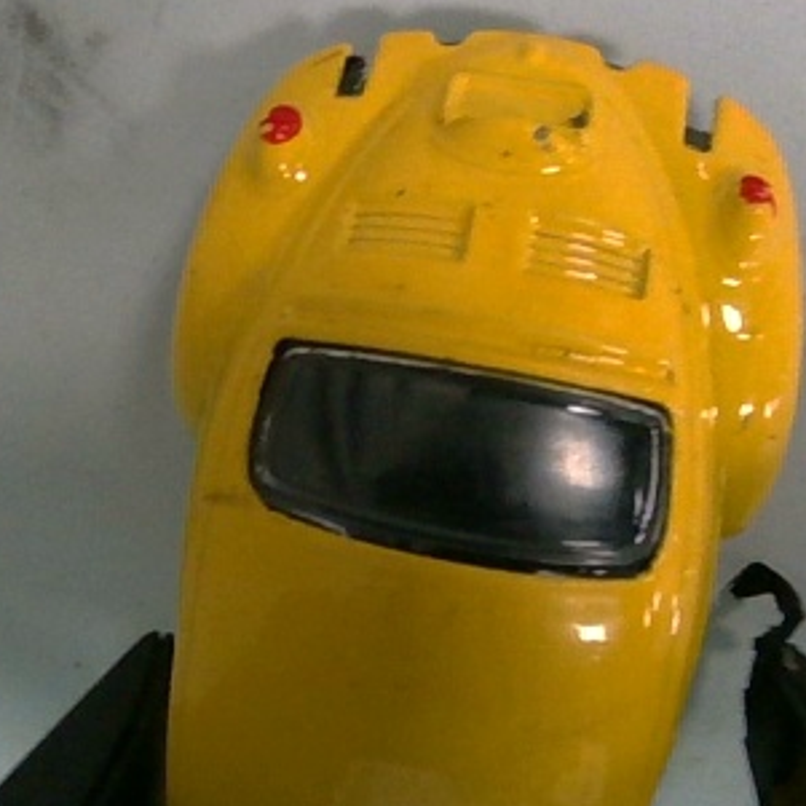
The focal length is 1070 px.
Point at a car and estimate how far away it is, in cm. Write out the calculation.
Location: (491, 325)
Opposite edges: (192, 496), (712, 561)
Size in the image = √((712 - 192)² + (561 - 496)²) = 524 px
True size ≈ 3.6 cm
Distance from the camera = focal length · true size / size in the image = 1070 · 3.6 / 524 = 7.4 cm
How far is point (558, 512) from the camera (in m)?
0.068
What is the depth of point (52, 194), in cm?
10.2
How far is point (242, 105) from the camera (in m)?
0.095
